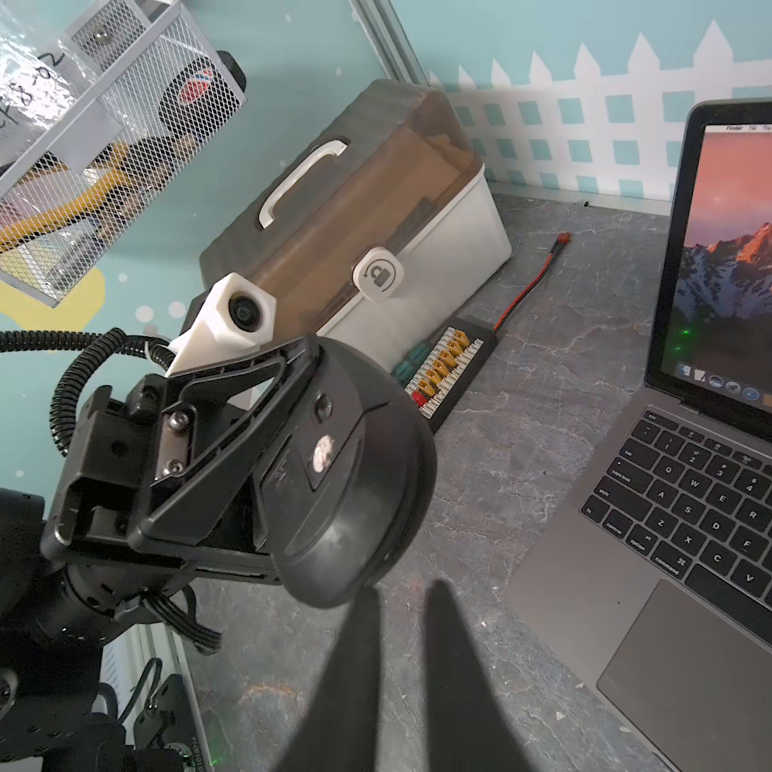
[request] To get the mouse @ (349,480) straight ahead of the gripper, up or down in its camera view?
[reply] Up.
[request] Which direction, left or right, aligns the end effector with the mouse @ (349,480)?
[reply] Left.
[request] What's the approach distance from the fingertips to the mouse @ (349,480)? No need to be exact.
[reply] About 2 cm.
